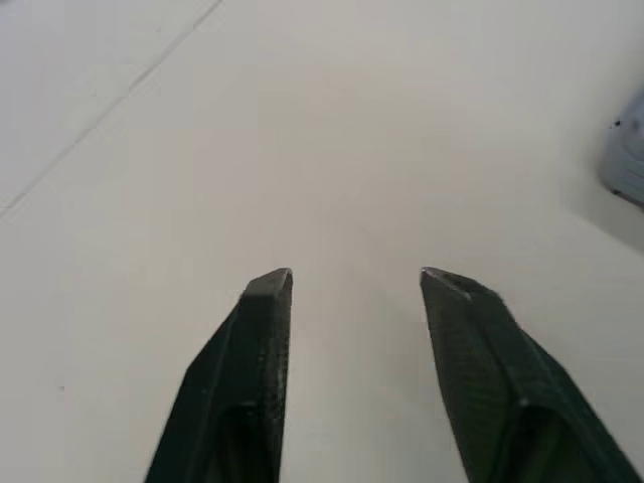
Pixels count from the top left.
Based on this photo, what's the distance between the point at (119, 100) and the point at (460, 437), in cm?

Around 31.1 centimeters.

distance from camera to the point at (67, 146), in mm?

Depth: 285 millimeters.

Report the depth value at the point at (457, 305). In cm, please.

The point at (457, 305) sits about 7.7 centimeters away.

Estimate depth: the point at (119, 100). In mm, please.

Estimated at 289 millimeters.

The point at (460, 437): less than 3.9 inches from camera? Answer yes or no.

yes

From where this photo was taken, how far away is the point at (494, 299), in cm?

I'd say 7.3 centimeters.

